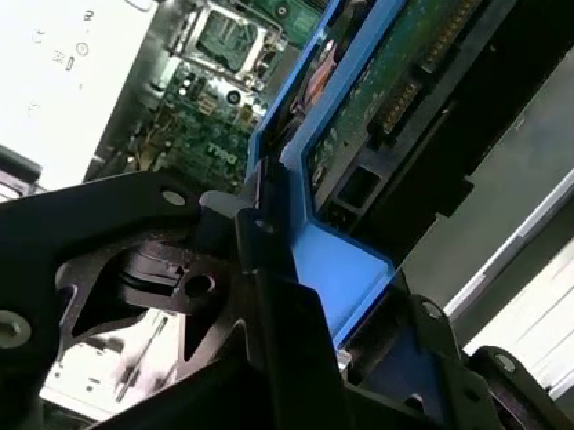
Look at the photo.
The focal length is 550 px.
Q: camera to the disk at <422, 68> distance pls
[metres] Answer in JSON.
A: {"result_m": 0.121}
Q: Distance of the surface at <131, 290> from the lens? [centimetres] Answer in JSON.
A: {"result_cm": 10.5}
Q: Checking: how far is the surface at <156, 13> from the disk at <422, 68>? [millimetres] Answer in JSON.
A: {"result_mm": 203}
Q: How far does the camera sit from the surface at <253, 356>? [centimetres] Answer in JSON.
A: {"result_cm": 8.3}
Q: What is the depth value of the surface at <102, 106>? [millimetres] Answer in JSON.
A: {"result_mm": 303}
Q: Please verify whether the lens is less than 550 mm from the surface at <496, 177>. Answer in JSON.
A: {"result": true}
